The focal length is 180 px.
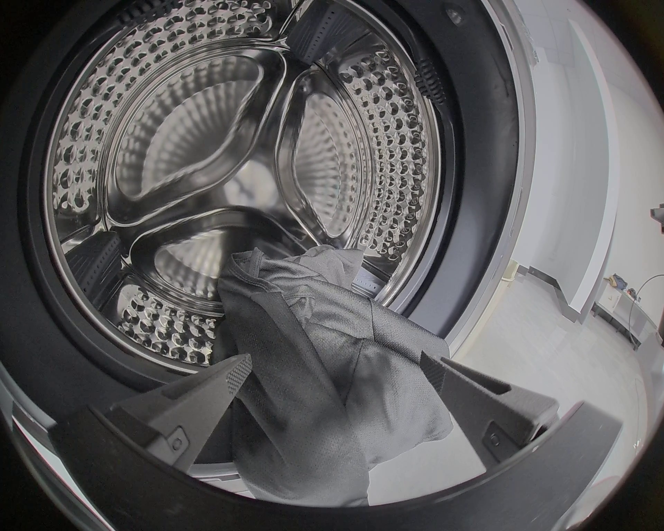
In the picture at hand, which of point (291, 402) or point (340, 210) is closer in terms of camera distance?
point (291, 402)

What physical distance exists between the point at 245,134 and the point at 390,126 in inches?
9.53

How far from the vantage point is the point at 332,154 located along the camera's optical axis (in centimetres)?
33.7

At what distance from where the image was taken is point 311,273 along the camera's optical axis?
0.208 m

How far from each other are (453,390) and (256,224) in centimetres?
33.0

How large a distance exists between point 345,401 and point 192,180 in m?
0.329

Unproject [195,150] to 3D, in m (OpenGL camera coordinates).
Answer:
(-0.207, 0.173, -0.202)

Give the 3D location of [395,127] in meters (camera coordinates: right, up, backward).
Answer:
(0.111, 0.237, -0.251)

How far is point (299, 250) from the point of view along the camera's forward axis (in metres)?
0.359

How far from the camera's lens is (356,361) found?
138mm

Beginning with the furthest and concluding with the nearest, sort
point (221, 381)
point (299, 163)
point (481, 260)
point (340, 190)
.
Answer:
point (340, 190), point (299, 163), point (481, 260), point (221, 381)

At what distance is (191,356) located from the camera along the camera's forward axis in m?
0.196

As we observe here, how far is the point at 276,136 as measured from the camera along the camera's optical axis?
0.242 metres

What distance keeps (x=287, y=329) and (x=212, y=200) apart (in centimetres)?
23.0

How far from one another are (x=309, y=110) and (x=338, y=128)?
0.076 m

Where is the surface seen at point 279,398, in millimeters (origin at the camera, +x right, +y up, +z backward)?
(-36, -94, -105)

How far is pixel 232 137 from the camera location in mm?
212

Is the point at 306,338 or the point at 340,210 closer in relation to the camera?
the point at 306,338

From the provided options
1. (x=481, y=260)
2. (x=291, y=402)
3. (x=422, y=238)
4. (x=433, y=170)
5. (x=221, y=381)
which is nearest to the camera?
(x=221, y=381)

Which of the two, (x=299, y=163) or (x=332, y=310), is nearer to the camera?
(x=332, y=310)

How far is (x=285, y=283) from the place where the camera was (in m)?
0.197

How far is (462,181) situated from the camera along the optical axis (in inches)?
5.22
